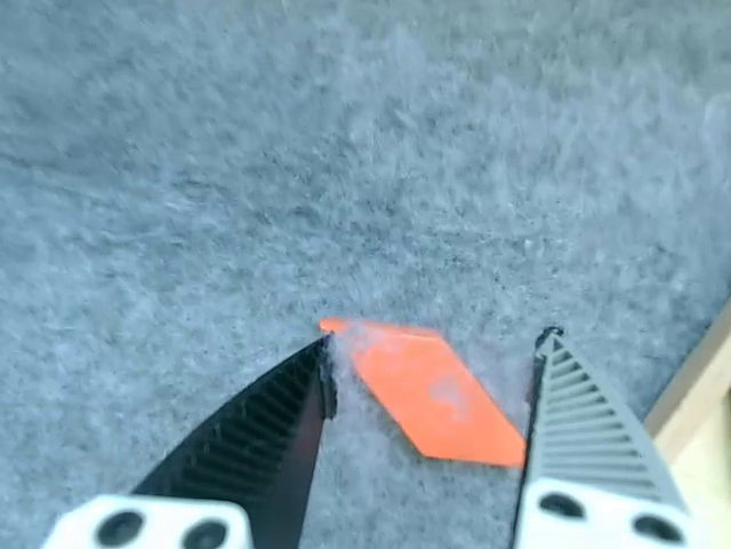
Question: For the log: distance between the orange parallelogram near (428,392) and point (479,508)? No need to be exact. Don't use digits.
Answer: Forty-three millimetres.

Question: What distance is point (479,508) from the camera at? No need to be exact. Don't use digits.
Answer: One hundred fifty-seven millimetres.

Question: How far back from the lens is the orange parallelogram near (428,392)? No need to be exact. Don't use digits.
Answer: One hundred forty-three millimetres.

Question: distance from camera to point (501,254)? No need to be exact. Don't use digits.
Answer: One hundred forty-eight millimetres.

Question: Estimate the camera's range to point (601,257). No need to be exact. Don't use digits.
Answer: One hundred forty-eight millimetres.

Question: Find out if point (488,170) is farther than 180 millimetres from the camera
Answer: No.

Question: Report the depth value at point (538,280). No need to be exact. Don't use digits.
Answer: One hundred forty-nine millimetres.

